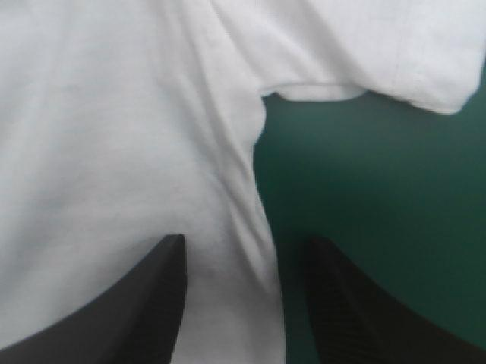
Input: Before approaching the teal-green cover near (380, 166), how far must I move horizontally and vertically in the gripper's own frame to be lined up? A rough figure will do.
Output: right 0.04 m, up 0.03 m
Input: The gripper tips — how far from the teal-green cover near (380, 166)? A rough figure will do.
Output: 0.05 m
